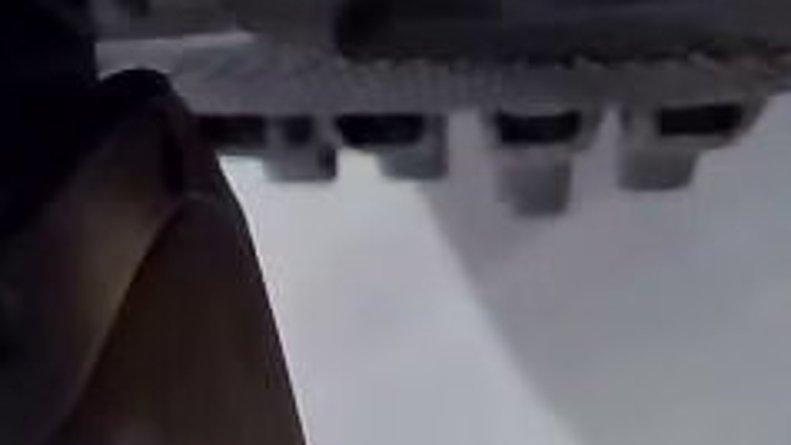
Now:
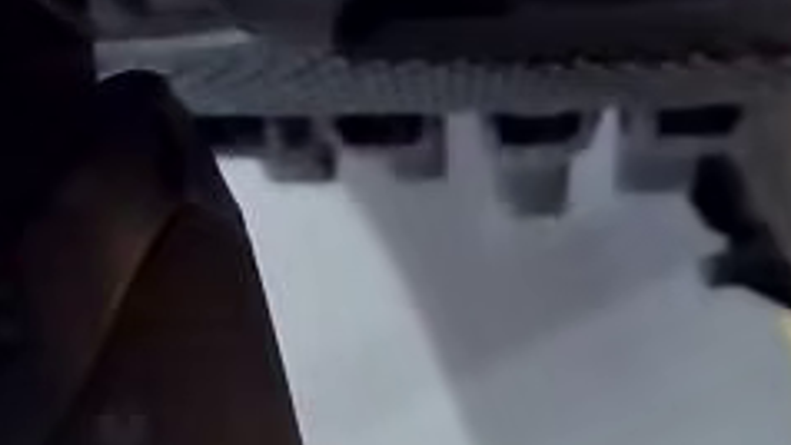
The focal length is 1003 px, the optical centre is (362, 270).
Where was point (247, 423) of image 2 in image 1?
on the gripper
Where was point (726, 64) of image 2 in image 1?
on the gripper
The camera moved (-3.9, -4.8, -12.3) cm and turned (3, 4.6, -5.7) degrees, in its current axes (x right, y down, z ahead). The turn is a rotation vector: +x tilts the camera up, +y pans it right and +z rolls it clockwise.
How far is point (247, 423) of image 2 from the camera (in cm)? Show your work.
Same point in image 1: it moves with the camera, so can't triangulate
Depth ≈ 7.3 cm
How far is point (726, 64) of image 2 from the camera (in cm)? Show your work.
Same point in image 1: it moves with the camera, so can't triangulate
Depth ≈ 7.1 cm
